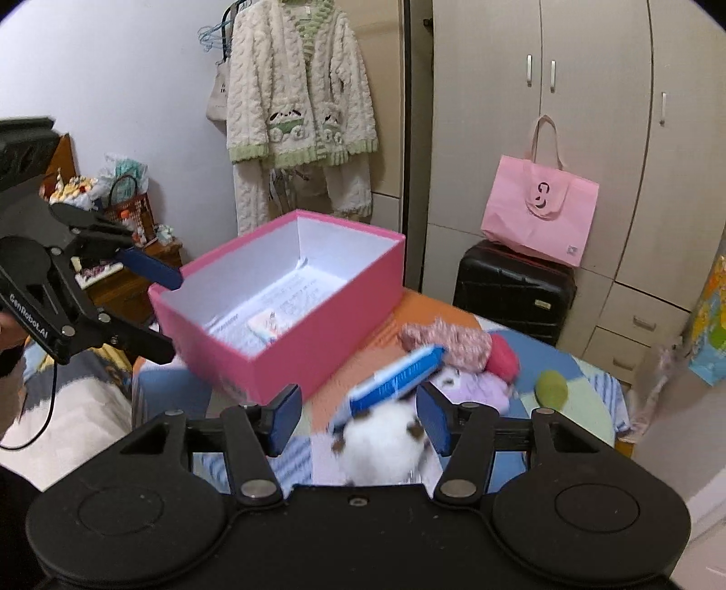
<question>Compare the depth of the blue-and-white tissue pack located at (395,379) and the fleece robe located at (299,100). Which is farther? Answer in JSON.</question>
<answer>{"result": "fleece robe"}</answer>
<question>The pink tote bag located at (540,213) — depth? Measure in inches. Answer in JSON.</question>
<answer>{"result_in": 32.7}</answer>
<question>Check whether the distance from the camera to the white plush located at (381,447) exceeds 8 inches. Answer in JSON.</question>
<answer>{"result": true}</answer>
<question>What's the distance between the spot at (329,142) and the blue-and-white tissue pack located at (395,379)? Measure in inches. Answer in JSON.</question>
<answer>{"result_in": 40.7}</answer>
<question>Compare the depth of the spot at (159,502) and the black suitcase located at (513,290); which is closer to the camera? Answer in JSON.</question>
<answer>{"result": "spot at (159,502)"}</answer>
<question>In this picture, how far from the camera is the open pink box located at (291,358)? Measure in inches. Answer in JSON.</question>
<answer>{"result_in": 12.3}</answer>
